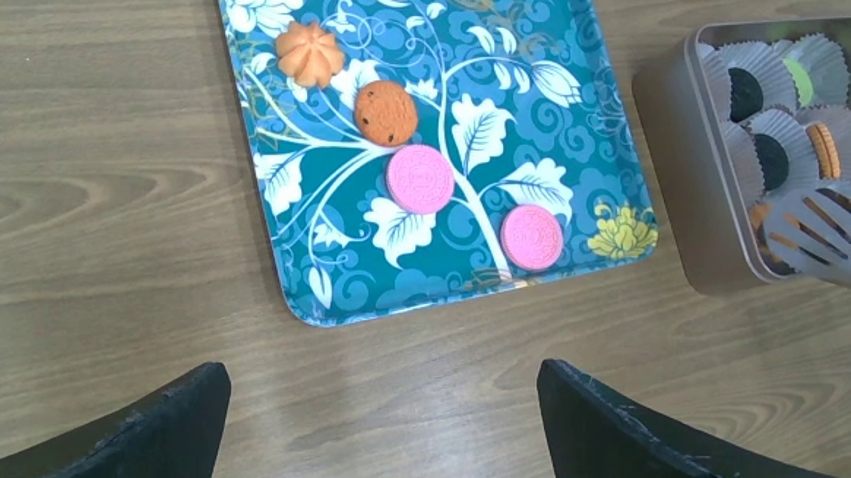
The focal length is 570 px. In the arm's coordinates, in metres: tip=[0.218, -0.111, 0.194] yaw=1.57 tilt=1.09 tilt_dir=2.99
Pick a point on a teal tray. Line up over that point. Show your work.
Teal tray: at (339, 266)
Where the gripper would land: (297, 397)
Gap right in the image ≈ 0.023 m
Gap up in the image ≈ 0.076 m
Image right, in the arm's axes = (cos(yaw), sin(yaw)) = (cos(1.57), sin(1.57)) = (0.001, 1.000)
Image up, in the arm's axes = (-sin(yaw), cos(yaw)) = (-1.000, 0.001)
Move = gap right × image right + gap up × image up = 0.023 × (0.001, 1.000) + 0.076 × (-1.000, 0.001) = (-0.076, 0.023) m
New position = tip + move = (0.218, -0.111) + (-0.076, 0.023) = (0.142, -0.088) m
Distance to move = √((-0.076)² + 0.023²) = 0.079 m
Lined up already (within 0.02 m)? 0.079 ≥ 0.02, so no
